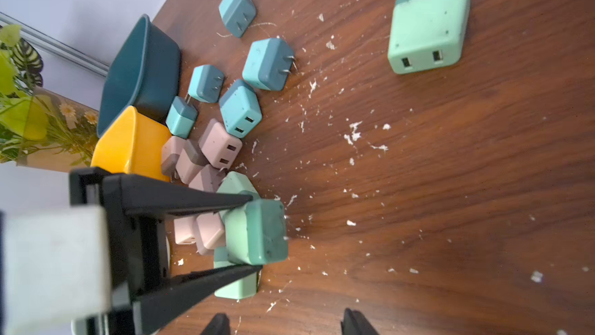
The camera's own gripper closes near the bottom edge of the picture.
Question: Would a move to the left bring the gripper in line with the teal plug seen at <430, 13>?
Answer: No

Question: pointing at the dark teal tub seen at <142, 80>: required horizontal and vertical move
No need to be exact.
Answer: 23 cm left, 8 cm up

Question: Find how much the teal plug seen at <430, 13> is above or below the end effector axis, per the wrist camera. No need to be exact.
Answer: 12 cm up

